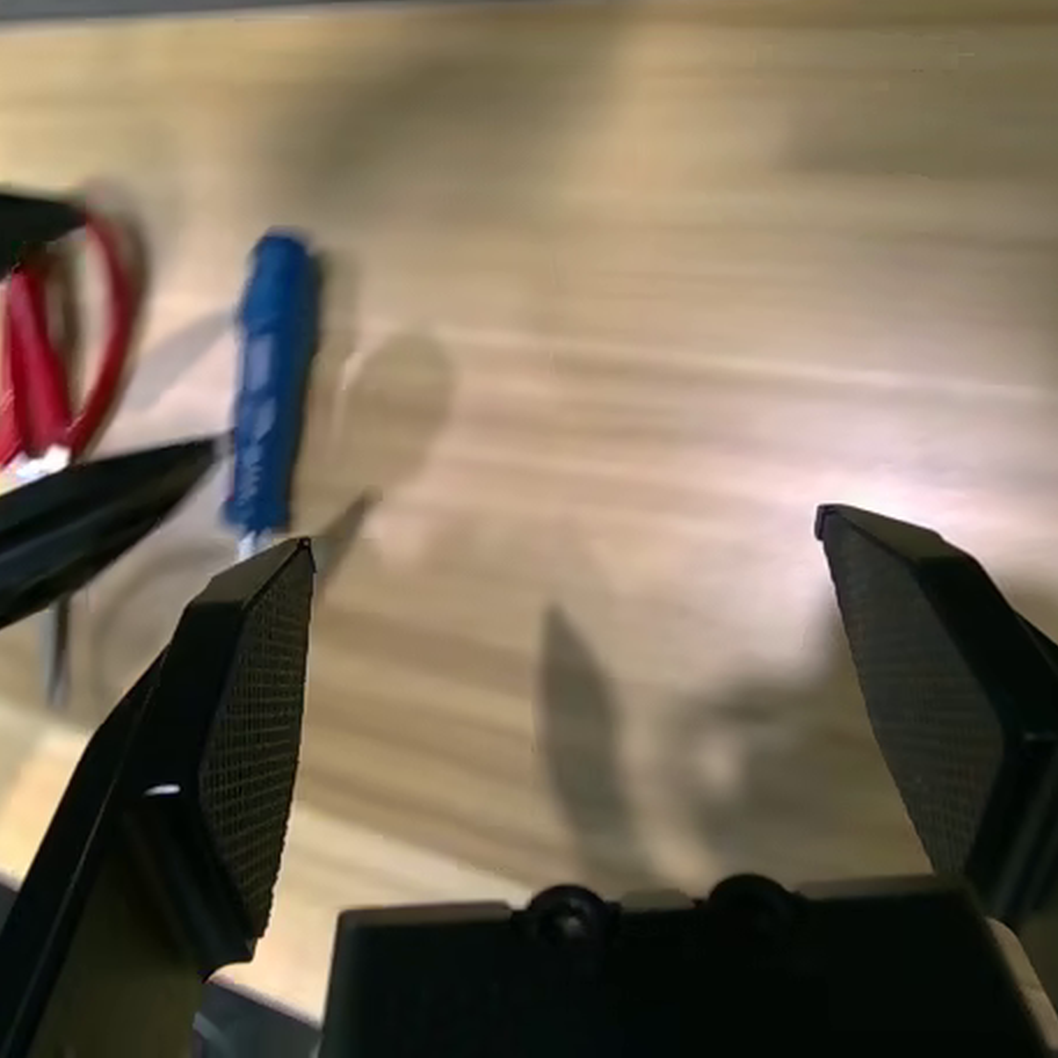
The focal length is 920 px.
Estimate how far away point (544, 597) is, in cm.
23.7
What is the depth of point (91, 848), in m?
0.074
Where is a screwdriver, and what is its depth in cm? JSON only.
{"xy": [272, 374], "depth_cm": 26.1}
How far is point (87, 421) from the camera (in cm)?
29.0
